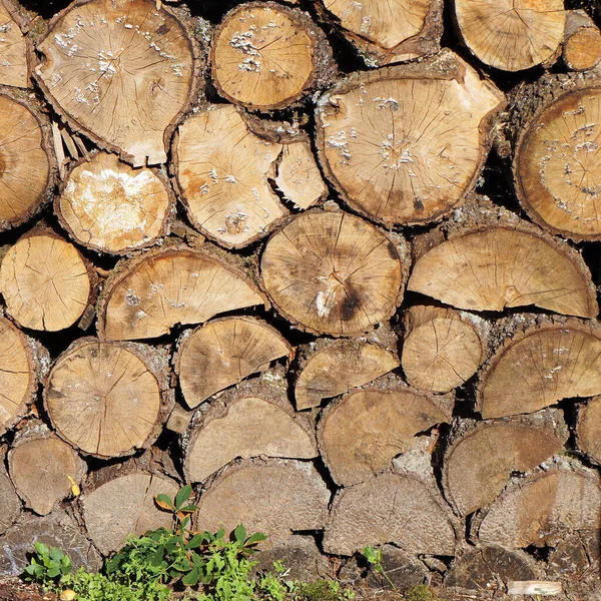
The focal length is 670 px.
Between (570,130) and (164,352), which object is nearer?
(570,130)

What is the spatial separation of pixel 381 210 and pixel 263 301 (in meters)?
0.65

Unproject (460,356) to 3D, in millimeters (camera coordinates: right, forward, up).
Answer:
(736, 3088, -256)

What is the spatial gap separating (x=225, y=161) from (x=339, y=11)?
29.4 inches

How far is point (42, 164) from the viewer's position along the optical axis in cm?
293

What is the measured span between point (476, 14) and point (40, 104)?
73.1 inches

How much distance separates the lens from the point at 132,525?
137 inches

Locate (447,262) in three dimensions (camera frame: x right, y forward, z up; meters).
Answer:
(0.64, 2.91, 0.16)

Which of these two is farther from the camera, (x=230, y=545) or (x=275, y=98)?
(x=230, y=545)

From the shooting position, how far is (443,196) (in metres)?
2.82

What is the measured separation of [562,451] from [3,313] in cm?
281

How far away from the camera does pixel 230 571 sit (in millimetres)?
3365

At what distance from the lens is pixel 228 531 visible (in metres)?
3.49

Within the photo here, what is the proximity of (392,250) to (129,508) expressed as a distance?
6.19ft

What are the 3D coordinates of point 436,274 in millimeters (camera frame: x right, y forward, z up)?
(592, 2924, 111)

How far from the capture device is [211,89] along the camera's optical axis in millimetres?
2842

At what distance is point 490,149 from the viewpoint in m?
2.88

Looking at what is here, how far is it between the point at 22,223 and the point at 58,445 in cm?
112

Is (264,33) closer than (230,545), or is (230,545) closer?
(264,33)

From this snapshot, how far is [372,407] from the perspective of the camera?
3.21m

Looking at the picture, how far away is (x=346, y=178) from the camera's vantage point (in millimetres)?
2803
